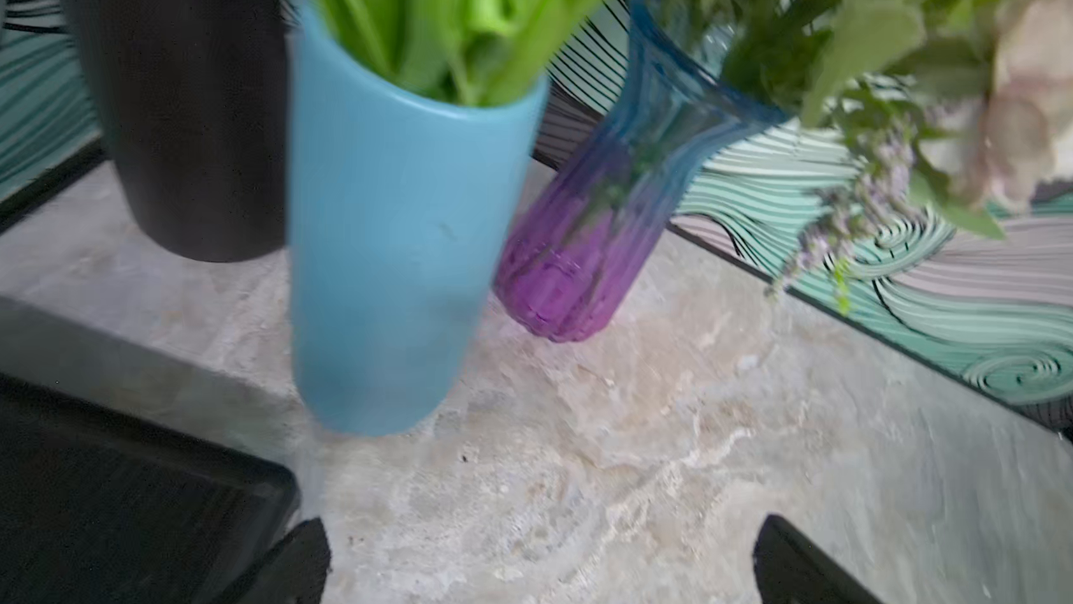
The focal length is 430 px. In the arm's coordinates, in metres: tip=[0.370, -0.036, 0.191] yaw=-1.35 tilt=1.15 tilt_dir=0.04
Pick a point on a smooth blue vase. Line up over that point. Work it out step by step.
Smooth blue vase: pixel (406, 169)
Going straight down, the gripper lands at: (414, 591)
Gap right in the image ≈ -0.045 m
Gap up in the image ≈ 0.078 m
Image right, in the arm's axes = (cos(yaw), sin(yaw)) = (cos(-1.35), sin(-1.35)) = (0.219, -0.976)
Image up, in the arm's axes = (-sin(yaw), cos(yaw)) = (0.976, 0.219)
Move = gap right · image right + gap up · image up = -0.045 · (0.219, -0.976) + 0.078 · (0.976, 0.219) = (0.066, 0.061) m
Target = tip + move = (0.370, -0.036) + (0.066, 0.061) = (0.436, 0.025) m
Length of the move = √(0.066² + 0.061²) = 0.090 m
Lined up already (within 0.02 m)? 0.090 ≥ 0.02, so no
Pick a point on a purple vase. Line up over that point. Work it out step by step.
Purple vase: pixel (580, 243)
Going straight down, the gripper lands at: (414, 591)
Gap right in the image ≈ 0.067 m
Gap up in the image ≈ 0.182 m
Image right, in the arm's axes = (cos(yaw), sin(yaw)) = (cos(-1.35), sin(-1.35)) = (0.219, -0.976)
Image up, in the arm's axes = (-sin(yaw), cos(yaw)) = (0.976, 0.219)
Move = gap right · image right + gap up · image up = 0.067 · (0.219, -0.976) + 0.182 · (0.976, 0.219) = (0.192, -0.026) m
Target = tip + move = (0.370, -0.036) + (0.192, -0.026) = (0.562, -0.062) m
Length of the move = √(0.192² + (-0.026)²) = 0.194 m
Lined up already (within 0.02 m)? 0.194 ≥ 0.02, so no
